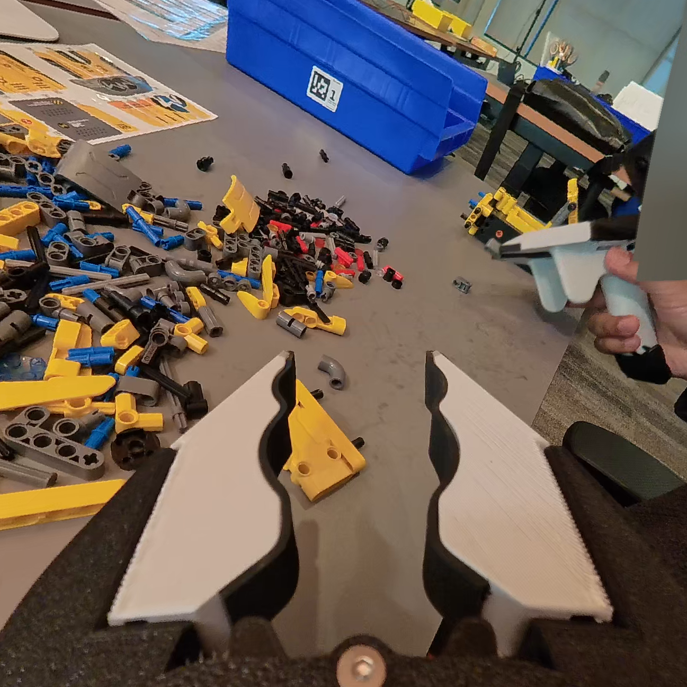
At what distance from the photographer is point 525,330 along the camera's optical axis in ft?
1.172

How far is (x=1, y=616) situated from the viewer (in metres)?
0.110

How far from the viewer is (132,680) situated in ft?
0.165

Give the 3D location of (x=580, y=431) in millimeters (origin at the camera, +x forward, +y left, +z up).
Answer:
(422, -246, -92)

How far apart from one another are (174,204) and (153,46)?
324 mm

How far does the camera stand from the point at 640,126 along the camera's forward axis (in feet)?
6.736

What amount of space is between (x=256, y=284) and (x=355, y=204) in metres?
0.190

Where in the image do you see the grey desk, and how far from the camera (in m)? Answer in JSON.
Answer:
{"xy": [434, 231], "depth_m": 0.442}

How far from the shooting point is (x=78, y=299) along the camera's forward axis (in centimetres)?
19.8

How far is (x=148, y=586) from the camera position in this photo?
6.2cm

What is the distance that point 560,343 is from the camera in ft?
1.199

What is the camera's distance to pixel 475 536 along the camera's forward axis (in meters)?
0.069

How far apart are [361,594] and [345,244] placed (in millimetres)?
251

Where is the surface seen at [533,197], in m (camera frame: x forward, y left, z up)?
(1.978, -0.857, 0.642)

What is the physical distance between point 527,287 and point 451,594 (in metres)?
0.411
